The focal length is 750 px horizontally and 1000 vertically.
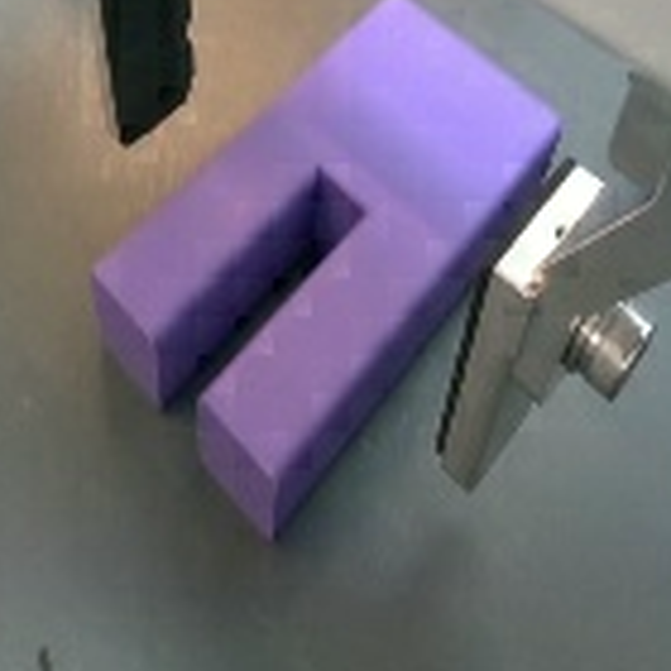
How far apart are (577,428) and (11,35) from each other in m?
0.169

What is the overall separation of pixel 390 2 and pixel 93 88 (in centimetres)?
8.1

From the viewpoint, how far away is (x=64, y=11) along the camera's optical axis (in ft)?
0.699

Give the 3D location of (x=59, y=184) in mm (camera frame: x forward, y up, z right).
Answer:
(184, 29, -69)

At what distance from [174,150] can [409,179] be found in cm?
6.3

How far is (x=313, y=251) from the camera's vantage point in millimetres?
181

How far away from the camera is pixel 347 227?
0.557 ft

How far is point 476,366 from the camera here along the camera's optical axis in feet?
0.409

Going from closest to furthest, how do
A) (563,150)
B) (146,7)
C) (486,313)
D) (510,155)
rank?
(486,313)
(146,7)
(510,155)
(563,150)

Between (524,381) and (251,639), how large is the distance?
2.45 inches

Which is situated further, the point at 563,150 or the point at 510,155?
the point at 563,150

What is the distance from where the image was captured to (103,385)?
16.0 centimetres

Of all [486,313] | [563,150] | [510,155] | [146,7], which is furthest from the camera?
[563,150]

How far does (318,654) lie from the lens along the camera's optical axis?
14.0 cm

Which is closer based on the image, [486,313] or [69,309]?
[486,313]

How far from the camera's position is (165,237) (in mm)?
154

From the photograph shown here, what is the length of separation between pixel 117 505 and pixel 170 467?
0.012m

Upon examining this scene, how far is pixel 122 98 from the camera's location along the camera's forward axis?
0.515 ft

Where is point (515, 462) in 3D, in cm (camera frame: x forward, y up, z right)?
(16.4, -2.1, 3.8)

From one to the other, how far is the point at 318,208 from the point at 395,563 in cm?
6.2

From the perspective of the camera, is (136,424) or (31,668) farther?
(136,424)

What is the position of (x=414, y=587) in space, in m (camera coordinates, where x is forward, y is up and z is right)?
(0.149, -0.038, 0.016)

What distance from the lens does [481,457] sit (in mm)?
134
